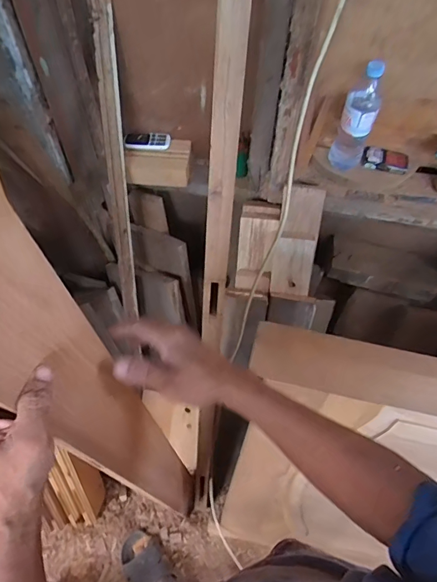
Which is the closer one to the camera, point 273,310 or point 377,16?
point 377,16

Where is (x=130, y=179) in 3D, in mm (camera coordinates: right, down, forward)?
(-209, -264, 1010)

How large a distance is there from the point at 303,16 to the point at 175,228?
0.67 m

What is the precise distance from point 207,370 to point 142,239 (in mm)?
778

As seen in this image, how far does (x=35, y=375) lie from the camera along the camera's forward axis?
34.6cm

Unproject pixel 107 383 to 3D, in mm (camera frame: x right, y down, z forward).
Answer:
(-128, 106, 492)

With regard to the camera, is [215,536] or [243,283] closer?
[243,283]

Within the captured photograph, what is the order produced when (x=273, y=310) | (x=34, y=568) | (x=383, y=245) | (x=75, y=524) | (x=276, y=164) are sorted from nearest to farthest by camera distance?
(x=34, y=568)
(x=276, y=164)
(x=273, y=310)
(x=383, y=245)
(x=75, y=524)

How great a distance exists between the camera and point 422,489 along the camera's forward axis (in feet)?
1.27

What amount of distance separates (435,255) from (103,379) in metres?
0.92

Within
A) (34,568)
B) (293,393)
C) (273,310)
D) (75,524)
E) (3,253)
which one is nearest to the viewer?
(3,253)

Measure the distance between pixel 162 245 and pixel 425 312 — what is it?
0.74 m

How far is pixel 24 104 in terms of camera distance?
847mm

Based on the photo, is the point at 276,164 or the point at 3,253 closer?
the point at 3,253

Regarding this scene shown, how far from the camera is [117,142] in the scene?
906 millimetres

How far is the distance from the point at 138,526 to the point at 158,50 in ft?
4.10

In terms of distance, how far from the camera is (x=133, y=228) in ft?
3.81

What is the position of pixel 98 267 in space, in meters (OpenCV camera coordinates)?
(-0.352, -0.069, 1.260)

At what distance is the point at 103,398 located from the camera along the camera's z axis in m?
0.50

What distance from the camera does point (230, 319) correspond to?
3.350 ft

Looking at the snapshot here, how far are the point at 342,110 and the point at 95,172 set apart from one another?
60.2 cm

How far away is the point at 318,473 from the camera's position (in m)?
0.43

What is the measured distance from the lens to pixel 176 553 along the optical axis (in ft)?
4.01
